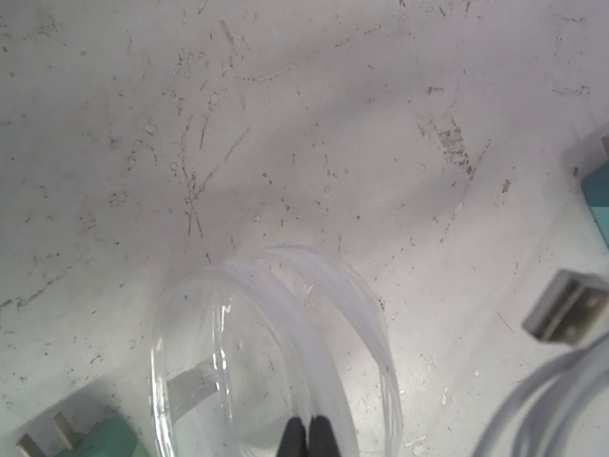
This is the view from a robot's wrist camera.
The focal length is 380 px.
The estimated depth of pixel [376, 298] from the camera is 0.182 meters.
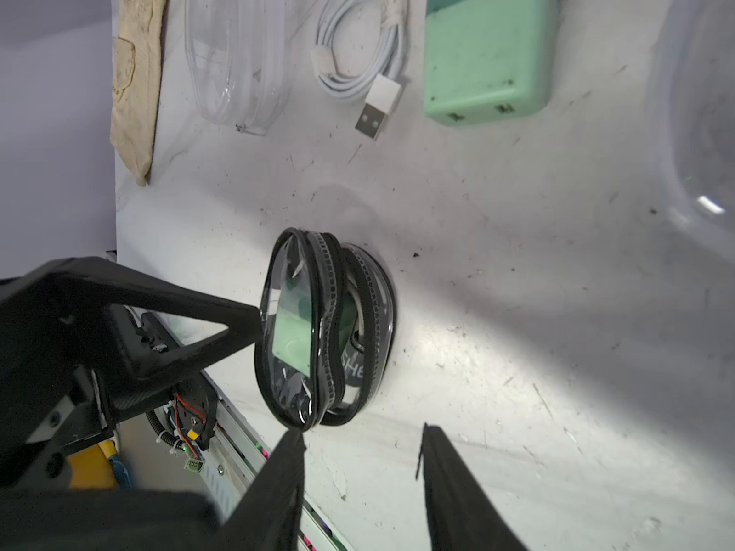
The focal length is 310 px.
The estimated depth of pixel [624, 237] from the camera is 0.107 meters.
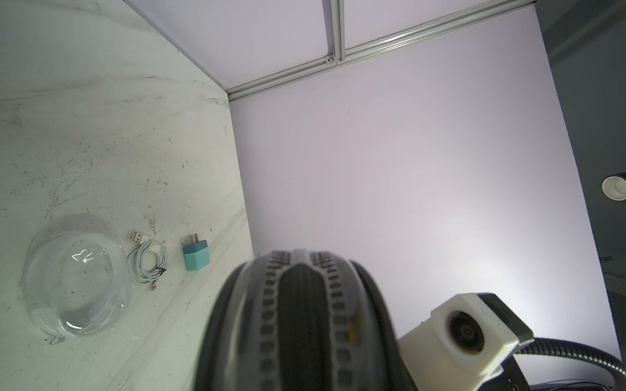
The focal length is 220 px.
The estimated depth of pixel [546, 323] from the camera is 0.611 meters.
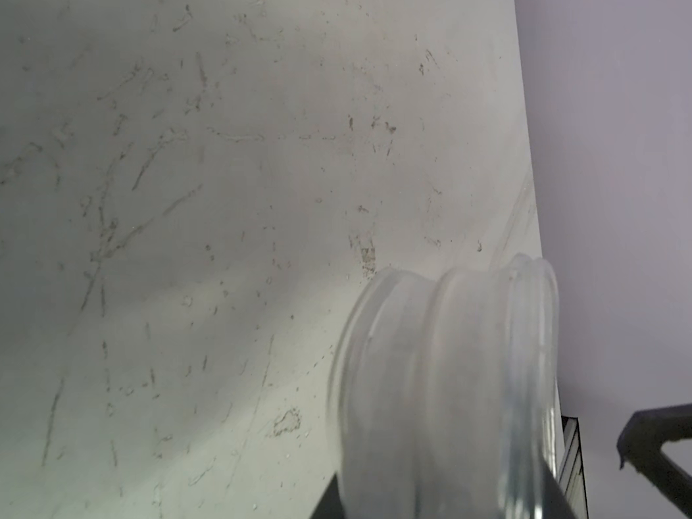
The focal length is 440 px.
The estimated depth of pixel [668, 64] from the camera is 0.437 meters.
